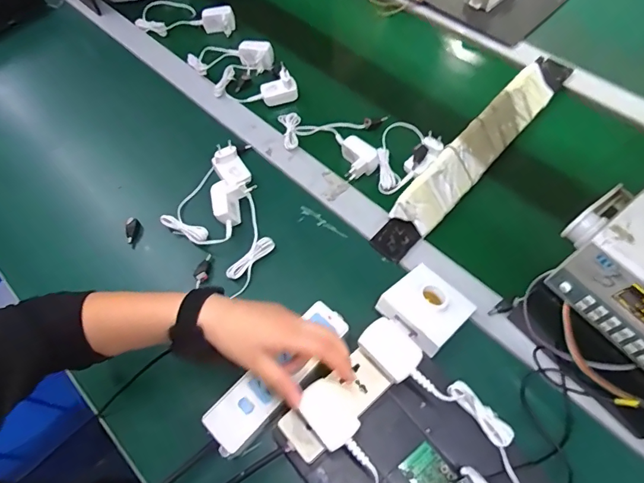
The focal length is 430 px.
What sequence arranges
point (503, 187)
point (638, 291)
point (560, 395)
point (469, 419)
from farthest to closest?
point (503, 187) → point (560, 395) → point (469, 419) → point (638, 291)

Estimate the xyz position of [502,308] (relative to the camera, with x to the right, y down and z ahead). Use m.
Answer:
(0.226, 0.084, 0.547)

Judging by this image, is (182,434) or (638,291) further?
(182,434)

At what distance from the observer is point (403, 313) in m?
0.509

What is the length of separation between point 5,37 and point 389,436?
989mm

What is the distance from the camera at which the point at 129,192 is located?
1.068 metres

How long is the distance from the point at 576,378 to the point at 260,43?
69.5 centimetres

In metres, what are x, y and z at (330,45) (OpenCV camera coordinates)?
(0.019, -0.476, 1.047)

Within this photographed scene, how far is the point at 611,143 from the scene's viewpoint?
0.719 meters

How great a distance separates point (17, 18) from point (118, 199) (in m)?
0.419

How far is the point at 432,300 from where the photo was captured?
51.6cm

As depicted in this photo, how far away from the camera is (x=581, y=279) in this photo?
0.395 metres

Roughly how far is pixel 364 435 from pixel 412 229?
27.7 centimetres

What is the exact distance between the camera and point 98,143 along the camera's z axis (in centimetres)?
100.0

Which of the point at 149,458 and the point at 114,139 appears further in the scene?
the point at 114,139

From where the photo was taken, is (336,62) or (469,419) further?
(336,62)

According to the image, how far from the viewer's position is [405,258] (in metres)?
0.594

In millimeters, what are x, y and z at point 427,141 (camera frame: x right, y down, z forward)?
(157, -150, 650)

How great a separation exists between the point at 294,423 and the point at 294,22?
90.3 centimetres

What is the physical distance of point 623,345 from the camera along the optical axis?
1.312 ft

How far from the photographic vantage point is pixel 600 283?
1.252ft

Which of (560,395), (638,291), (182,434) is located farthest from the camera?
(182,434)

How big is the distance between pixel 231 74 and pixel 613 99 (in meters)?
0.645
